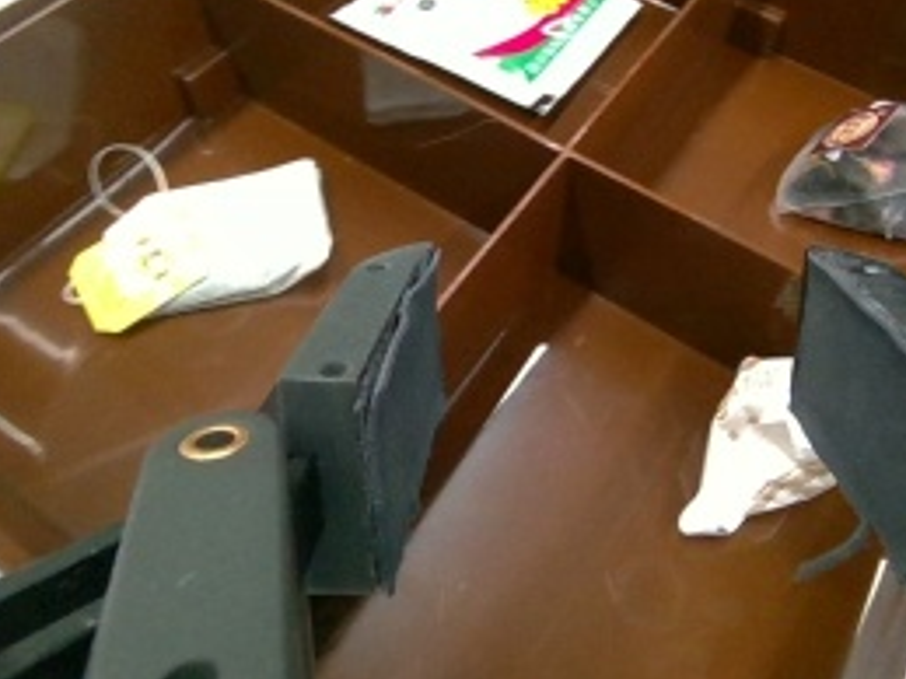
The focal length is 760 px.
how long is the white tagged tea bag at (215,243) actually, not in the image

67 millimetres.

